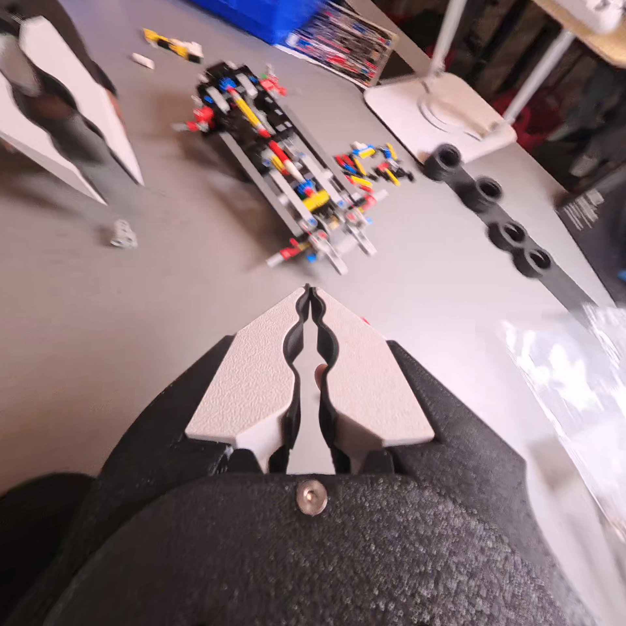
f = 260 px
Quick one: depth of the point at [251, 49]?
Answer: 14.5 inches, roughly.
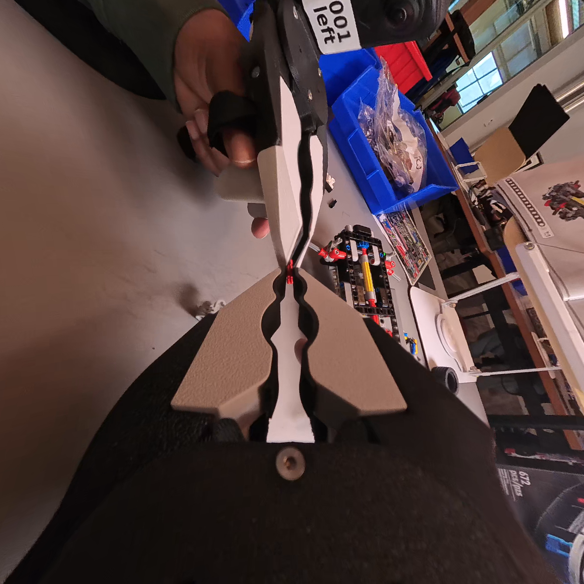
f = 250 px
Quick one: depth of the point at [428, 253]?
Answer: 23.3 inches, roughly.
